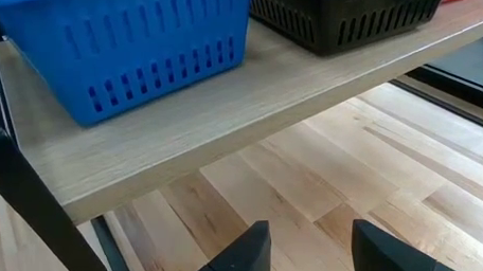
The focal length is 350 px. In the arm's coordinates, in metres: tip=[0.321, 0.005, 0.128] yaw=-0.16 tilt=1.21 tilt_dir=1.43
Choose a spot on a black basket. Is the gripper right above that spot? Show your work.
Black basket: at (334, 17)
Going straight down, the gripper lands: below the picture
Offset right in the picture ≈ 0.018 m
Offset up in the picture ≈ 0.115 m
Picture right, in the arm's axes = (cos(yaw), sin(yaw)) = (cos(-0.16), sin(-0.16)) = (0.987, -0.159)
Picture up, in the arm's axes = (-sin(yaw), cos(yaw)) = (0.159, 0.987)
Move = offset right · picture right + offset up · picture up = 0.018 · (0.987, -0.159) + 0.115 · (0.159, 0.987) = (0.036, 0.111) m
Goal = tip + move = (0.321, 0.005) + (0.036, 0.111) = (0.357, 0.116) m
Distance to move = √(0.036² + 0.111²) = 0.117 m
Lined up (within 0.02 m)? 0.117 ≥ 0.02, so no
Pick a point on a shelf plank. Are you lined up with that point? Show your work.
Shelf plank: at (101, 164)
Going straight down, the gripper lands: below the picture
Offset right in the picture ≈ -0.083 m
Offset up in the picture ≈ 0.036 m
Picture right, in the arm's axes = (cos(yaw), sin(yaw)) = (cos(-0.16), sin(-0.16)) = (0.987, -0.159)
Picture up, in the arm's axes = (-sin(yaw), cos(yaw)) = (0.159, 0.987)
Move = offset right · picture right + offset up · picture up = -0.083 · (0.987, -0.159) + 0.036 · (0.159, 0.987) = (-0.076, 0.049) m
Goal = tip + move = (0.321, 0.005) + (-0.076, 0.049) = (0.245, 0.054) m
Distance to move = √((-0.076)² + 0.049²) = 0.090 m
Lined up (within 0.02 m)? 0.090 ≥ 0.02, so no
